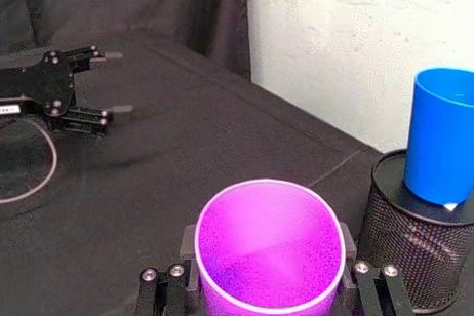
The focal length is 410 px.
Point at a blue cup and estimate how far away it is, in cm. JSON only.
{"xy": [464, 109], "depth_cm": 23.7}
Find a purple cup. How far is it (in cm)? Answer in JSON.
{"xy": [270, 249], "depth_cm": 17.1}
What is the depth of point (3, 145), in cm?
49.5
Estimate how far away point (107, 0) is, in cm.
85.6
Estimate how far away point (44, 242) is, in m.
0.367
